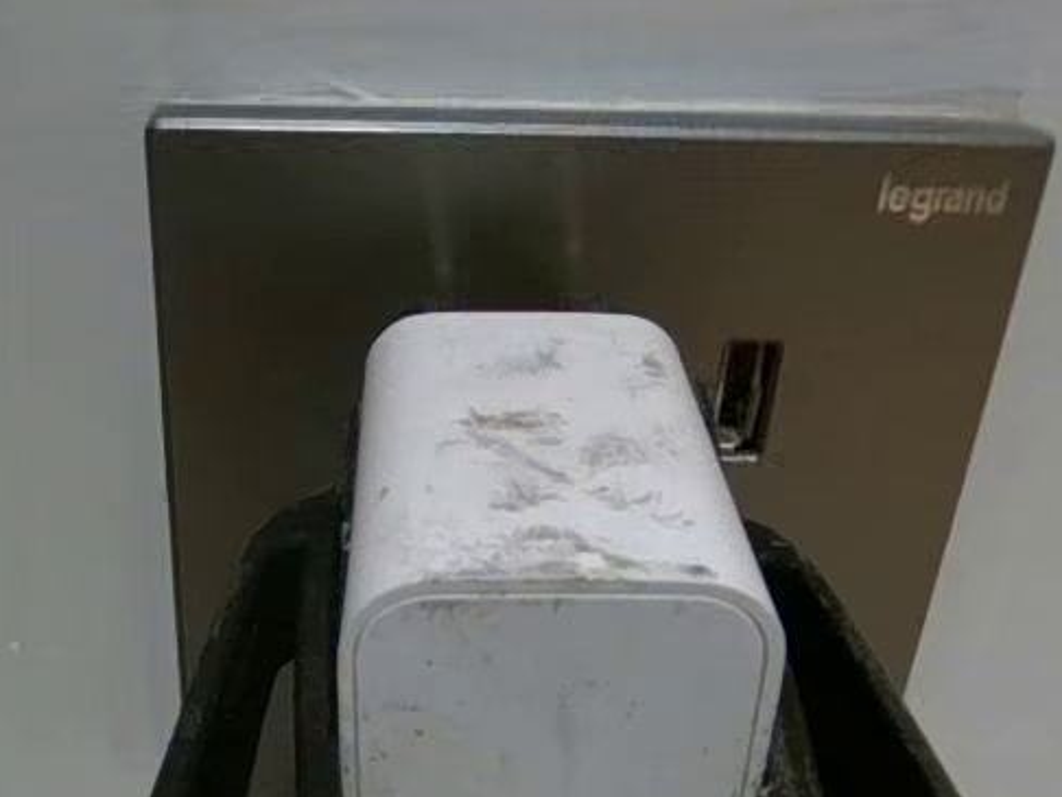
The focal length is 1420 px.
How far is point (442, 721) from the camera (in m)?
0.10
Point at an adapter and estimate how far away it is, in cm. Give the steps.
Pixel: (551, 745)
Opposite edges: (339, 731), (774, 731)
Span in pixels = 774 - 339 = 435 px
Real span ~ 3.0 cm
Distance from the camera = focal length * real span / span in pixels = 1420 * 3.0 / 435 = 9.8 cm
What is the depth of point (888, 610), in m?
0.17
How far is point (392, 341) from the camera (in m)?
0.12
